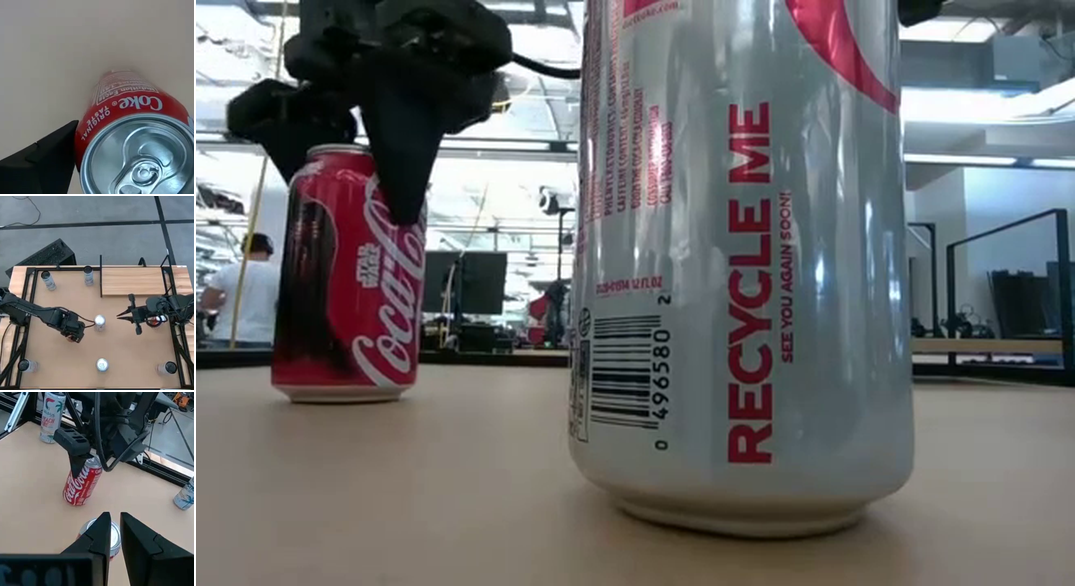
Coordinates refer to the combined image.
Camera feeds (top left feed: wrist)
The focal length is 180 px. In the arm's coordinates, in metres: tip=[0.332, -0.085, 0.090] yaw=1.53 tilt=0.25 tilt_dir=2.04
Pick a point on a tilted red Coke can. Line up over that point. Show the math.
Tilted red Coke can: at (140, 156)
Where the gripper would land: (134, 129)
Offset right in the image ≈ -0.008 m (measured parallel to the ground, though from here the point appears right of the landing spot)
Offset up in the image ≈ 0.003 m
Image right, in the arm's axes = (cos(yaw), sin(yaw)) = (cos(1.53), sin(1.53)) = (0.041, 0.999)
Image up, in the arm's axes = (-sin(yaw), cos(yaw)) = (-0.999, 0.041)
Move = offset right · image right + offset up · image up = -0.008 · (0.041, 0.999) + 0.003 · (-0.999, 0.041) = (-0.003, -0.008) m
Goal = tip + move = (0.332, -0.085) + (-0.003, -0.008) = (0.329, -0.093) m
Distance to move = √((-0.003)² + (-0.008)²) = 0.009 m
Lined up to begin with (within 0.02 m)? 0.009 < 0.02, so yes
